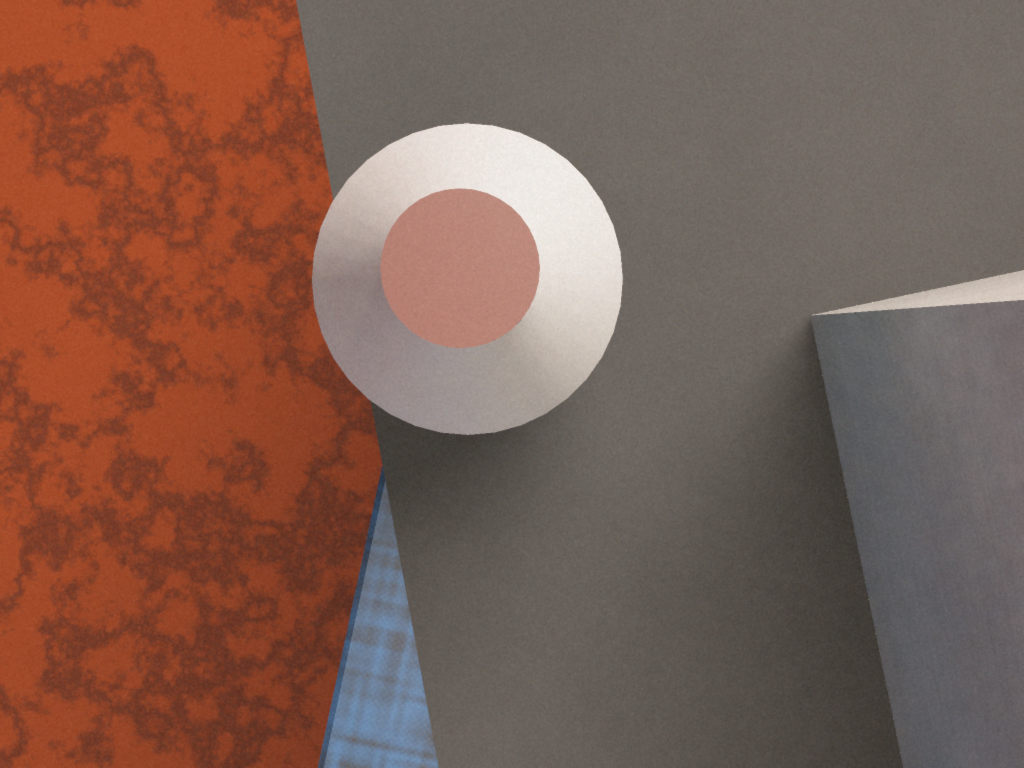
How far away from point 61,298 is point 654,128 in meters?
0.84

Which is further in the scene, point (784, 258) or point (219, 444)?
point (219, 444)

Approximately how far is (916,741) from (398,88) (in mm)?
250

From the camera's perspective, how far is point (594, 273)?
33.8cm

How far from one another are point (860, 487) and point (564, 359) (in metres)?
0.16

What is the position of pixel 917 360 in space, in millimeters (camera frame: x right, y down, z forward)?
(95, -6, 366)

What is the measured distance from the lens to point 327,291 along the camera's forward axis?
343 millimetres

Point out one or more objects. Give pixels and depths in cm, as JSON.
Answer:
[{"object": "bottle", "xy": [467, 279], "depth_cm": 29.3}]

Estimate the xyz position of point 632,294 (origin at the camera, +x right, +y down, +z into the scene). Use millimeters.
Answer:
(37, -28, 481)

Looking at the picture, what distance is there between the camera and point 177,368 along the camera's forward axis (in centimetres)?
121.8

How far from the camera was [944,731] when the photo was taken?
419 mm

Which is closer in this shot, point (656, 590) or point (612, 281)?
point (612, 281)

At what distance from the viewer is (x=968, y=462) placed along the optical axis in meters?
0.34

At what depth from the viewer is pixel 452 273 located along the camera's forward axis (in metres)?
0.29

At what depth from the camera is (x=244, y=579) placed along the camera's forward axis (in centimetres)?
122.3

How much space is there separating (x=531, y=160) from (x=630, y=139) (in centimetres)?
14.6

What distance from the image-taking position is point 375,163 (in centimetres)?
34.5

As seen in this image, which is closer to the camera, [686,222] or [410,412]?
[410,412]
